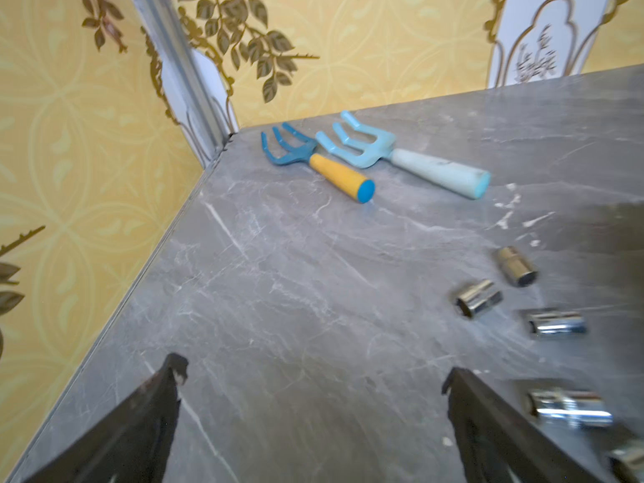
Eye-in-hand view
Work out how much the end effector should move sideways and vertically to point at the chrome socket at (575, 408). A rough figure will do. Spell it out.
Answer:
right by thirteen centimetres; down by five centimetres
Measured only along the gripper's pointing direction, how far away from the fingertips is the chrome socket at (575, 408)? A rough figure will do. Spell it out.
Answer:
two centimetres
